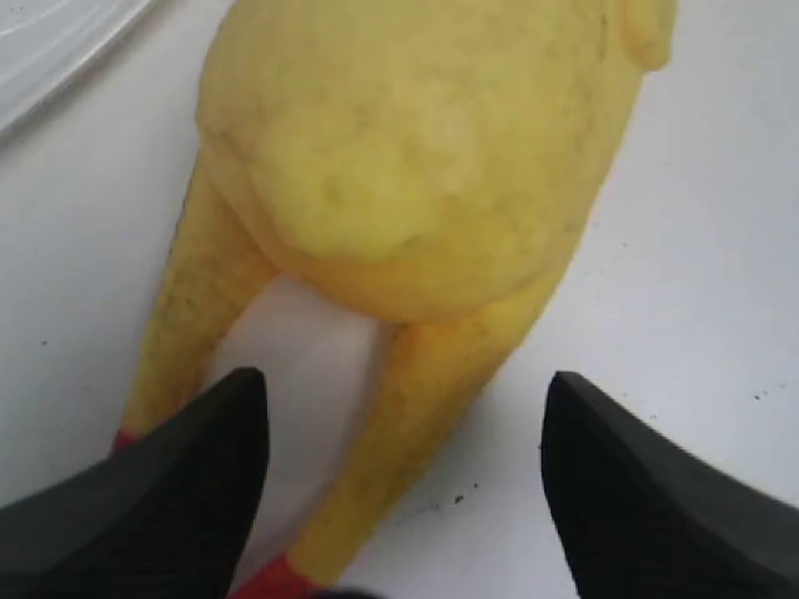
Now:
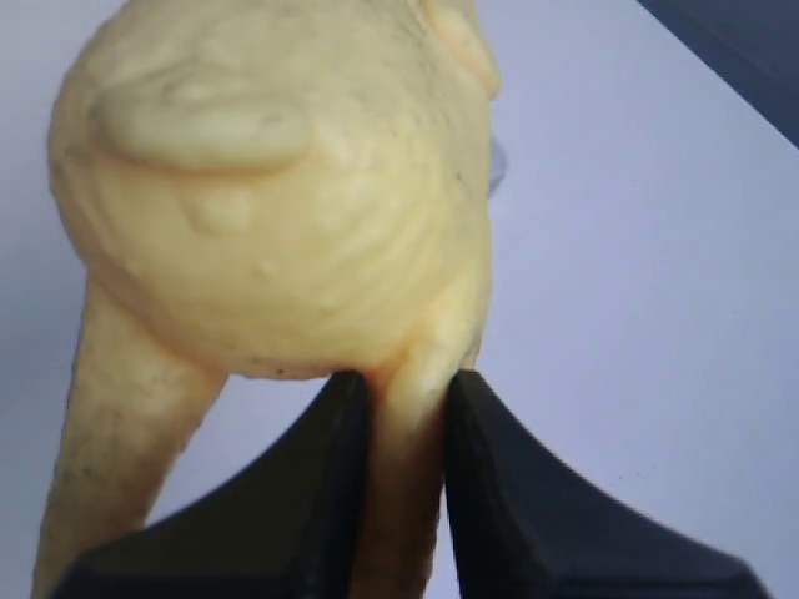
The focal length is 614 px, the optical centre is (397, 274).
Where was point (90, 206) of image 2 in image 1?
moved
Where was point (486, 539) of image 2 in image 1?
on the gripper
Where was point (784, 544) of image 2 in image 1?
out of view
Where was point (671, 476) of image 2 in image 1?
out of view
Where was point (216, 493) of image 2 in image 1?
on the gripper
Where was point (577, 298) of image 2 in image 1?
out of view
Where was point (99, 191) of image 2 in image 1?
moved
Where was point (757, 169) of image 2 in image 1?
out of view
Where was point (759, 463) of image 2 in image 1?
out of view
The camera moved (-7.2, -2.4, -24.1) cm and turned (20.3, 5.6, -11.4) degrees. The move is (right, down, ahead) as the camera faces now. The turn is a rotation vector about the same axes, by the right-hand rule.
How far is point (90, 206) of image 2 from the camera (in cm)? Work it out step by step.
Same point in image 1: it moved, so can't triangulate
Depth ≈ 9.1 cm
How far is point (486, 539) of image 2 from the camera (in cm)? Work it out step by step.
Same point in image 1: it moves with the camera, so can't triangulate
Depth ≈ 7.2 cm
